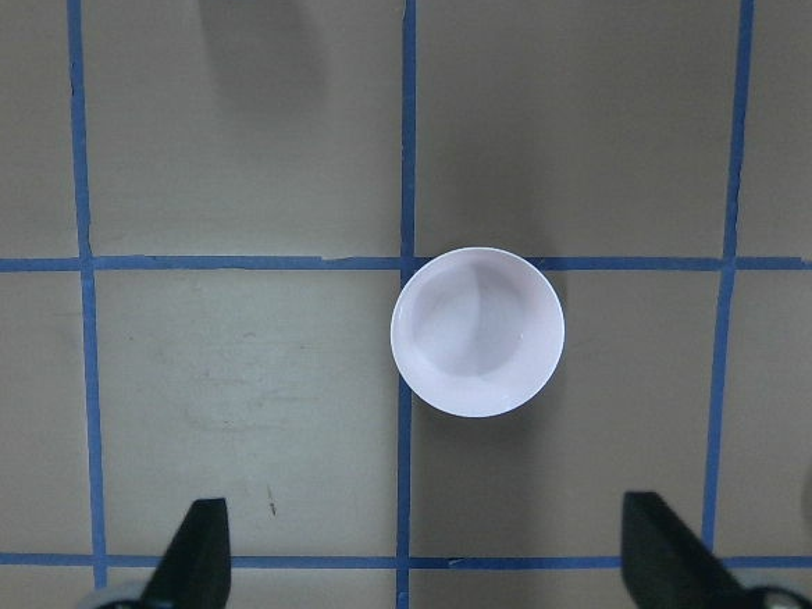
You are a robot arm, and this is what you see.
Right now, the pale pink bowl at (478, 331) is 33.7 centimetres from the gripper tips.
